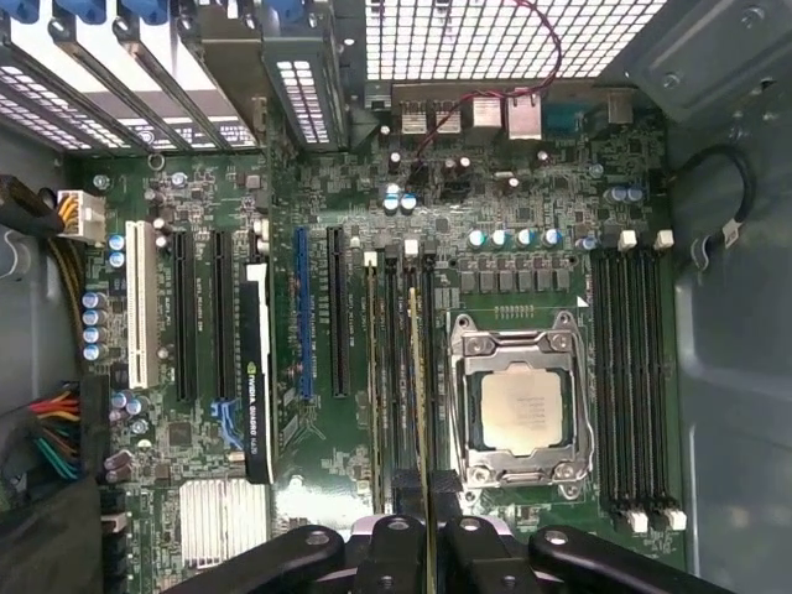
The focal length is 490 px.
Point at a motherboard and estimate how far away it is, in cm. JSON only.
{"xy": [361, 322], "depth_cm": 26.5}
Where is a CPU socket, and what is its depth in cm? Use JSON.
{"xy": [521, 427], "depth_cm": 26.0}
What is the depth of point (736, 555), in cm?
23.4
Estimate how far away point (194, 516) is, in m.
0.251
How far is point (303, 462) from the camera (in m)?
0.263
